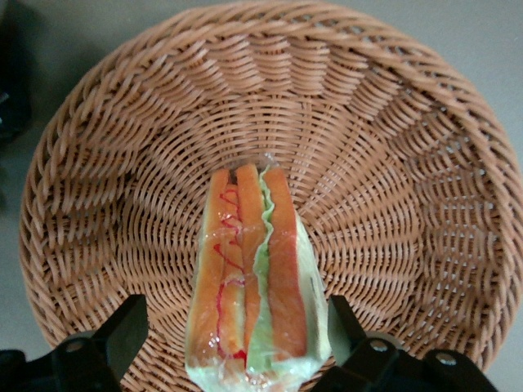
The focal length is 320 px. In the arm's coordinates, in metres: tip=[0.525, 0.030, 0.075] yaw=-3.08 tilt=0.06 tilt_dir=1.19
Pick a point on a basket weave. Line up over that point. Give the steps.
Basket weave: pixel (392, 205)
Spot straight below the gripper: (240, 301)
Offset right in the image: about 0.100 m
Offset up in the image: about 0.035 m
Image right, in the arm's axes = (cos(yaw), sin(yaw)) = (cos(-3.08), sin(-3.08)) = (-0.998, -0.062)
Image up, in the arm's axes = (-sin(yaw), cos(yaw)) = (0.062, -0.998)
Move = offset right * image right + offset up * image up = 0.100 * (-0.998, -0.062) + 0.035 * (0.062, -0.998) = (-0.098, -0.041) m
Goal = tip + move = (0.525, 0.030) + (-0.098, -0.041) = (0.427, -0.011) m
Distance to move = sqrt((-0.098)^2 + (-0.041)^2) = 0.106 m
Lined up to begin with (within 0.02 m)? 0.106 >= 0.02, so no
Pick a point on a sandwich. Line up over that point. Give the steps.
Sandwich: pixel (249, 278)
Spot straight below the gripper: (240, 301)
Offset right in the image: about 0.008 m
Offset up in the image: about 0.027 m
Image right, in the arm's axes = (cos(yaw), sin(yaw)) = (cos(-3.08), sin(-3.08)) = (-0.998, -0.062)
Image up, in the arm's axes = (-sin(yaw), cos(yaw)) = (0.062, -0.998)
Move = offset right * image right + offset up * image up = 0.008 * (-0.998, -0.062) + 0.027 * (0.062, -0.998) = (-0.006, -0.027) m
Goal = tip + move = (0.525, 0.030) + (-0.006, -0.027) = (0.519, 0.003) m
Distance to move = sqrt((-0.006)^2 + (-0.027)^2) = 0.028 m
Lined up to begin with (within 0.02 m)? 0.028 >= 0.02, so no
